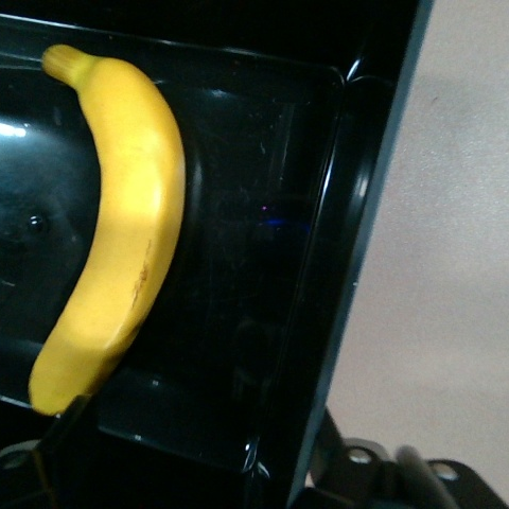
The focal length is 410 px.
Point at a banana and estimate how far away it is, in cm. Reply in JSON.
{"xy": [128, 116], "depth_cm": 17.6}
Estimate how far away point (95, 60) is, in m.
0.185
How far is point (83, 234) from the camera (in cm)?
22.1
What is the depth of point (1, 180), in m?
0.227
